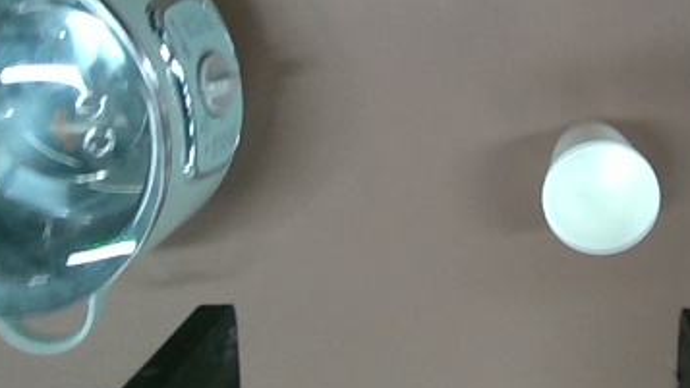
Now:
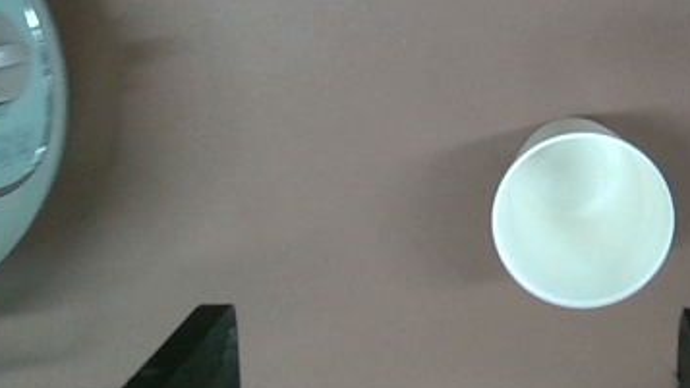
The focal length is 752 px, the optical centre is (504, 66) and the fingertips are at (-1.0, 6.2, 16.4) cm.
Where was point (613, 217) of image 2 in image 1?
[620, 199]
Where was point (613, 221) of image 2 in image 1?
[620, 202]
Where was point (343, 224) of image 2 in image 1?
[428, 190]
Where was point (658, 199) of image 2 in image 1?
[650, 187]
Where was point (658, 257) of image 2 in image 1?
[648, 224]
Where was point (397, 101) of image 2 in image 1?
[470, 106]
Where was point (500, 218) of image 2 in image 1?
[546, 197]
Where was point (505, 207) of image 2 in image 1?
[548, 187]
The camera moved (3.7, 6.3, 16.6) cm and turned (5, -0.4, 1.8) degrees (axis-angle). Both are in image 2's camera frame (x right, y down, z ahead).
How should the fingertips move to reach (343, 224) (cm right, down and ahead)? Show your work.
Same point in image 1: (428, 190)
Lens distortion: small
Corrected for the turn = (428, 190) rotated by (-5, 0.4, -1.8) degrees = (437, 261)
Disparity in x = 437 - 343 = 94 px
Pixels from centre = 437 - 504 = -67 px
Depth = (focal length * move right - pixels from centre * move ahead) / disparity = (752 * 3.7 - (-67) * 16.6) / 94 = (2782.4 - (-1112.2)) / 94 = 3894.6 / 94 = 41.4 cm
Right of the camera = (x - centre x) * depth / focal length = (343 - 504) * 41.4 / 752 = -8.9 cm
Down from the camera = (y - centre y) * depth / focal length = (224 - 66) * 41.4 / 752 = 8.7 cm
From the fingertips = (right, down, depth) - fingertips = (-8.9, 8.7, 41.4) - (-1.0, 6.2, 16.4) = (-7.9, 2.5, 25.0) cm
Between the fingers? no
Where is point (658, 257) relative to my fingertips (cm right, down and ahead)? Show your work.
Same point in image 1: (648, 224)
Lens distortion: small
Corrected for the turn = (648, 224) rotated by (-5, 0.4, -1.8) degrees = (663, 289)
Disparity in y = 289 - 257 = 32 px
Pixels from centre = 289 - 66 = 223 px
Depth = (focal length * move down - pixels from centre * move ahead) / disparity = (752 * 6.3 - 223 * 16.6) / 32 = (4737.6 - 3701.8) / 32 = 1035.8 / 32 = 32.4 cm
Right of the camera = (x - centre x) * depth / focal length = (658 - 504) * 32.4 / 752 = 6.6 cm
Down from the camera = (y - centre y) * depth / focal length = (257 - 66) * 32.4 / 752 = 8.2 cm
From the fingertips = (right, down, depth) - fingertips = (6.6, 8.2, 32.4) - (-1.0, 6.2, 16.4) = (7.6, 2.0, 16.0) cm
Between the fingers? no
